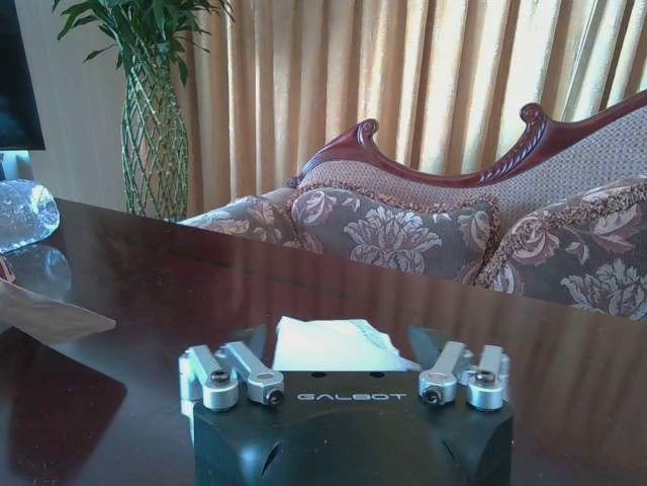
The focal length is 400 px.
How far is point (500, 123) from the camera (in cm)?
180.7
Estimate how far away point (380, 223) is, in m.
1.322
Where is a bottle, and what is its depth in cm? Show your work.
Location: (20, 213)
Edges: (30, 180), (30, 245)
Span in pixels = 245 - 180 = 65 px
Real span ~ 6.6 cm
Depth = focal length * real span / span in pixels = 400 * 6.6 / 65 = 40.6 cm
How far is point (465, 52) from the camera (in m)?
1.778
